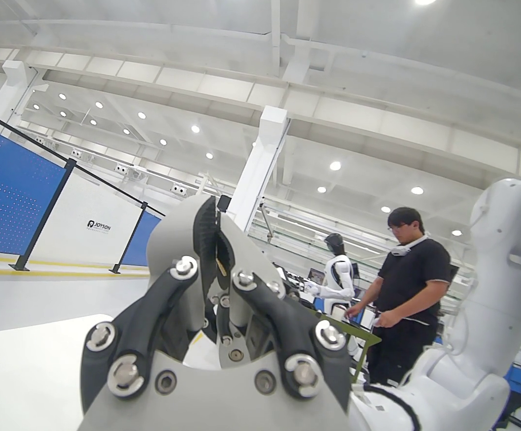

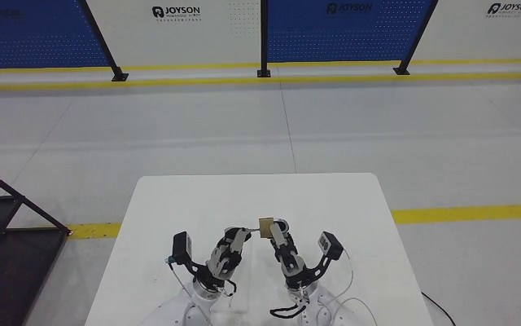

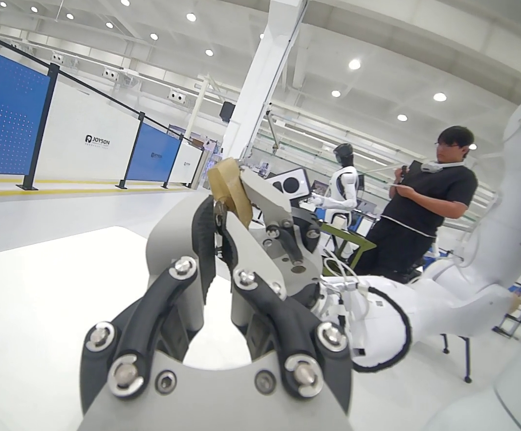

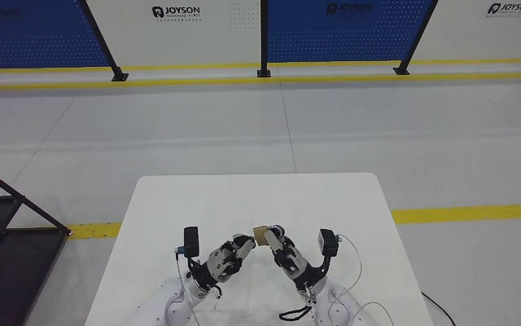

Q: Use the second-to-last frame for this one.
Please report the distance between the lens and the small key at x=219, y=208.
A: Approx. 0.5 feet
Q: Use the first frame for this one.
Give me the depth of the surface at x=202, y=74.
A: Approx. 17.1 feet
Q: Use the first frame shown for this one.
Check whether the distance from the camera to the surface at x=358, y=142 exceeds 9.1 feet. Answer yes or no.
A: Yes
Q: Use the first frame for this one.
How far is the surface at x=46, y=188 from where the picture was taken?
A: Approx. 6.3 feet
